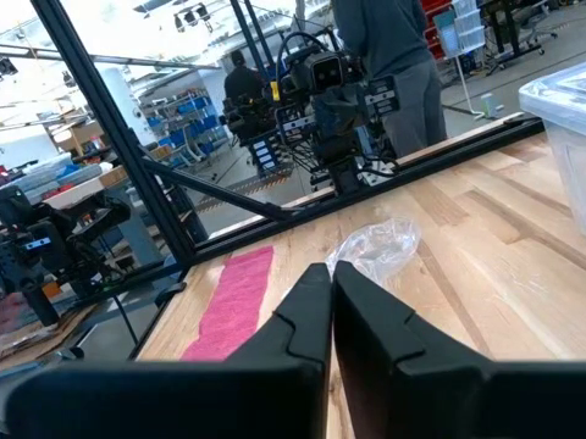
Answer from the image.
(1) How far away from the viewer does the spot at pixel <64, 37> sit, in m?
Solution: 0.66 meters
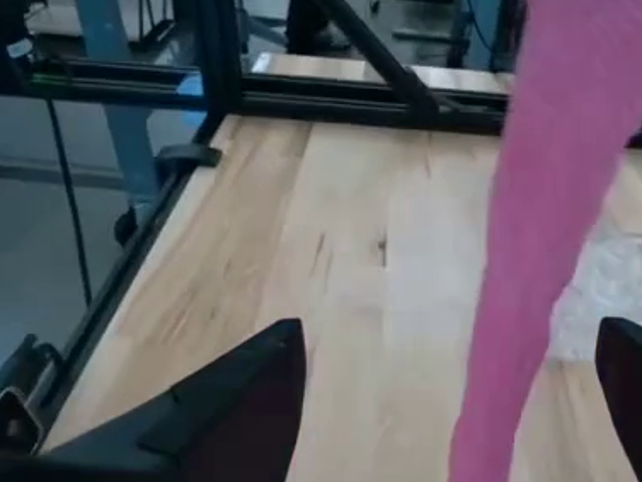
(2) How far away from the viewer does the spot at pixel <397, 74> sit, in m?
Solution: 0.59 meters
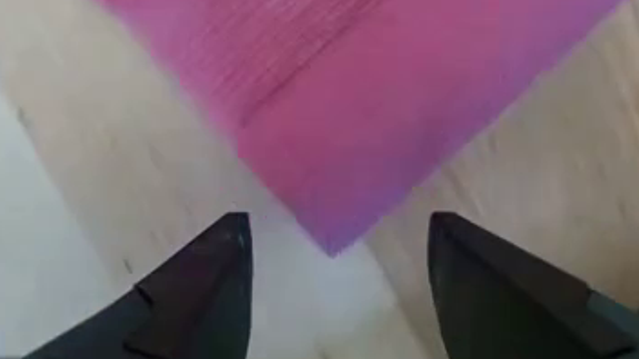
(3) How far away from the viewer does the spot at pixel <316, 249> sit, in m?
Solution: 0.14 meters
